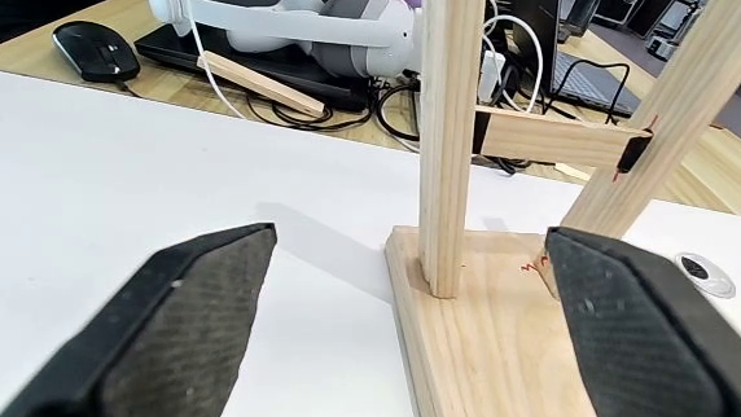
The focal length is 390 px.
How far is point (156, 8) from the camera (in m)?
0.415
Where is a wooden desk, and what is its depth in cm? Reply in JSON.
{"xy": [51, 58], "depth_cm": 40.4}
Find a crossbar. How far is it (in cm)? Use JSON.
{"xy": [552, 140], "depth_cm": 21.5}
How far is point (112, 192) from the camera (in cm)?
28.0
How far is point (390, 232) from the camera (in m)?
0.324
